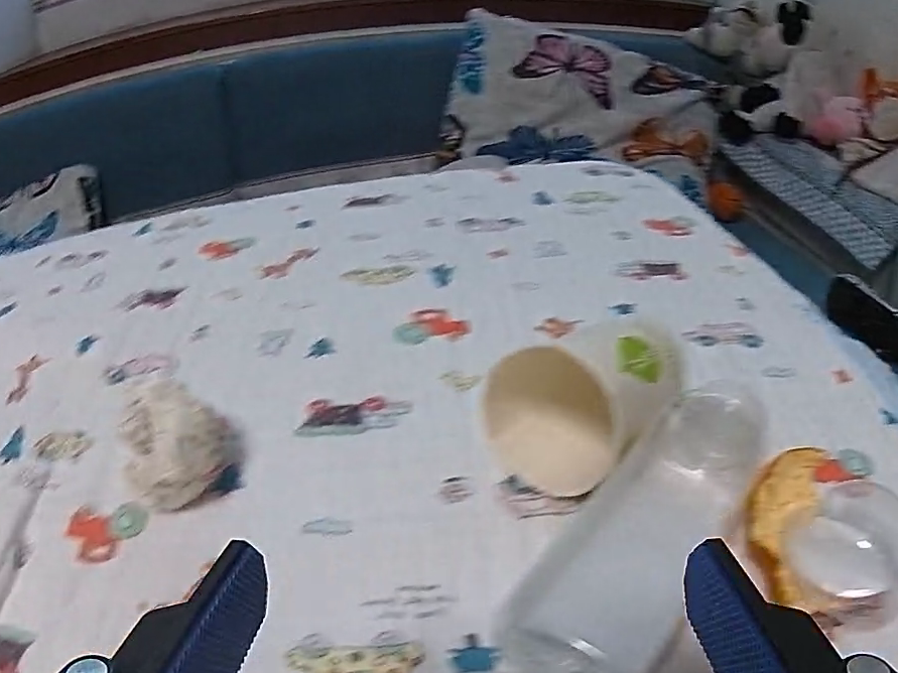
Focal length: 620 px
how wide the paper cup at pixel <564, 409> is (mm)? A rough figure will do. Answer: 58
how long is the thing, the paper cup at pixel <564, 409>
Use mm. A rough figure will do. Answer: 92
Could you estimate how far the paper cup at pixel <564, 409> is from the camera (mm)? A rough figure will do. Answer: 281
